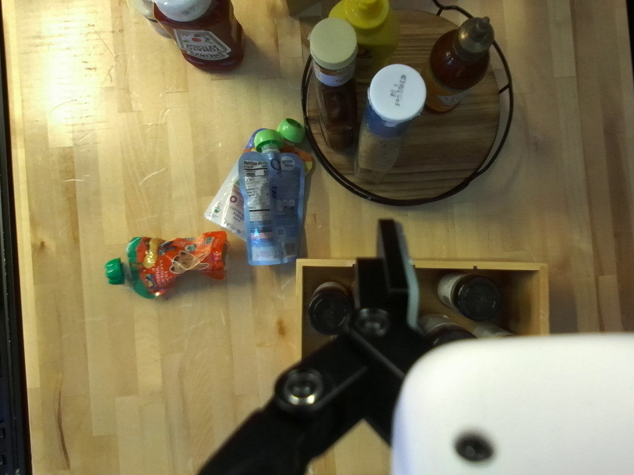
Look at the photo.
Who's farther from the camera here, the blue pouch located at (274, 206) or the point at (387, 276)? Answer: The blue pouch located at (274, 206)
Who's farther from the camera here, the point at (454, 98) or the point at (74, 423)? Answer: The point at (74, 423)
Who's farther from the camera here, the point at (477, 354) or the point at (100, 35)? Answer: The point at (100, 35)
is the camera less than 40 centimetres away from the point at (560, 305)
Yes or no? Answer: No
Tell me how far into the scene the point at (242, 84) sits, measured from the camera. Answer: About 56.3 centimetres
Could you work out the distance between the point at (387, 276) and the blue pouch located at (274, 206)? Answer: About 41.4 centimetres
